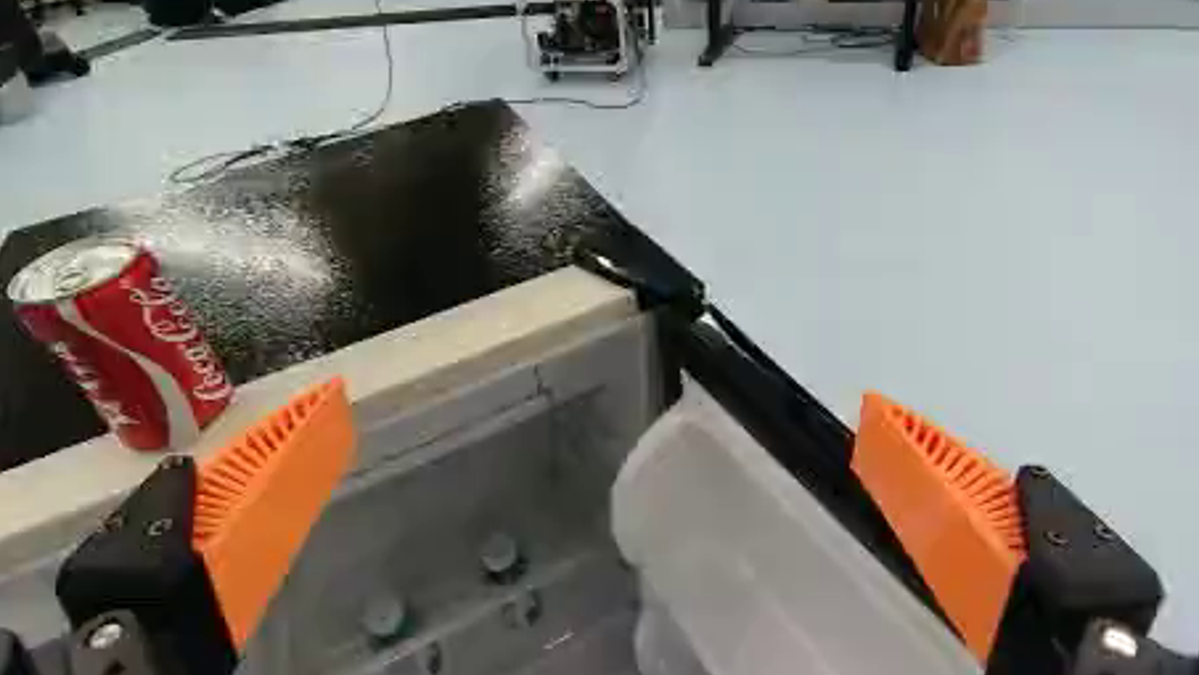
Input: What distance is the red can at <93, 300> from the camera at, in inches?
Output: 11.0 in
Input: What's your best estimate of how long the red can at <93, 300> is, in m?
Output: 0.109 m
